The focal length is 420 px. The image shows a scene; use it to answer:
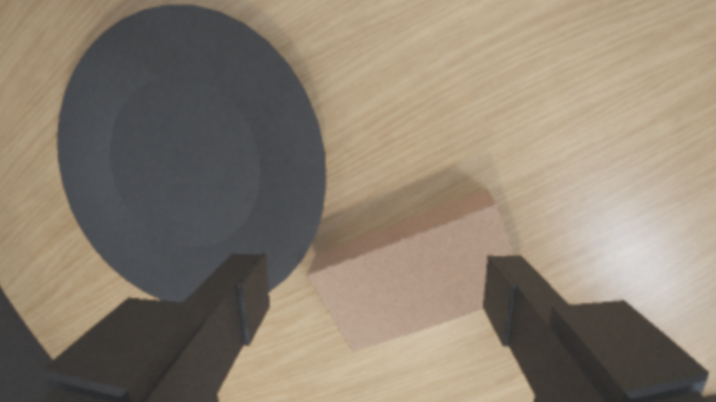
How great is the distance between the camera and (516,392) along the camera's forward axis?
300mm

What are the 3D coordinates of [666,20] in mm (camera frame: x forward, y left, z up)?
(197, -193, 116)

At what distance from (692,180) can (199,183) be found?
339 millimetres

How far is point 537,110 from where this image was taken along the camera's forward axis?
0.750 ft

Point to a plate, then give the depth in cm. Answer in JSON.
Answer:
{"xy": [190, 150], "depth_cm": 25.4}

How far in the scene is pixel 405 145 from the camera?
24.4 centimetres

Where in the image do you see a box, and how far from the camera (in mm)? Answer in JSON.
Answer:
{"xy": [412, 272], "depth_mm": 240}

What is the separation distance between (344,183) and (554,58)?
148mm

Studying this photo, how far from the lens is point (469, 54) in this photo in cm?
22.3

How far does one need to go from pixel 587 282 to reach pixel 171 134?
30.1 cm

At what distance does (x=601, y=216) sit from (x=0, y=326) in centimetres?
65.3

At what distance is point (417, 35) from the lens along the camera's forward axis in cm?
22.2

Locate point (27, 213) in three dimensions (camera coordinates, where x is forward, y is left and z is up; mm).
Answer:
(294, 295, -10)

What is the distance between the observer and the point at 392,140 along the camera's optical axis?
244 mm

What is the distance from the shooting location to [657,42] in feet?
0.667

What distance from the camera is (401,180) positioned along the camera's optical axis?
251mm
